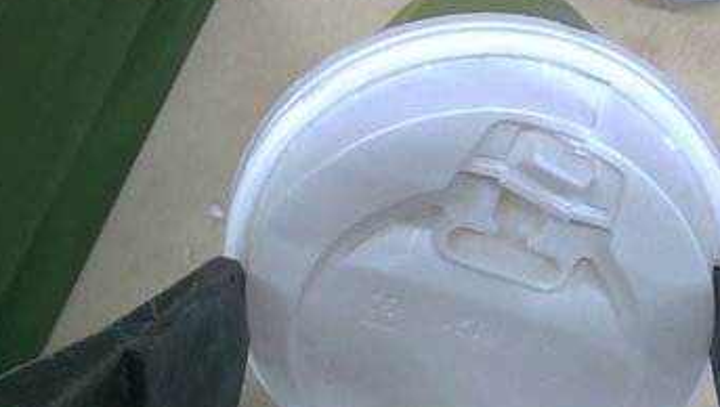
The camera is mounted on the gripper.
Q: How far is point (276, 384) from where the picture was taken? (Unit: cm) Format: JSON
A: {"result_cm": 16.1}
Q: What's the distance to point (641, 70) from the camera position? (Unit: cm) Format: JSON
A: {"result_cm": 13.6}
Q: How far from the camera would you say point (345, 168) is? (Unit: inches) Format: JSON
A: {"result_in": 5.5}
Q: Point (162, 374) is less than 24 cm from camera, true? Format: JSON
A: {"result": true}
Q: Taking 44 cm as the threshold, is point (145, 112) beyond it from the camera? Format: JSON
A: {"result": false}
